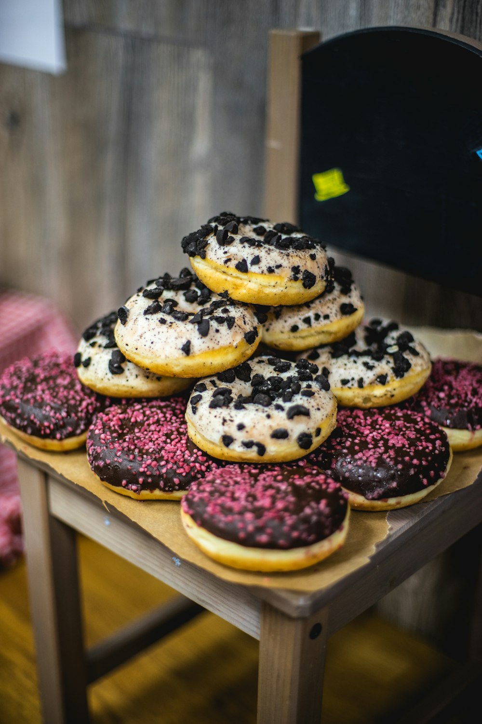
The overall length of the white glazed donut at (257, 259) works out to nine centimetres.
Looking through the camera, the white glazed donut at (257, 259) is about sixty-one centimetres away.
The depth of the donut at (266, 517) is fifty-four centimetres.
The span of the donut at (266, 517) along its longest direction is nine centimetres.
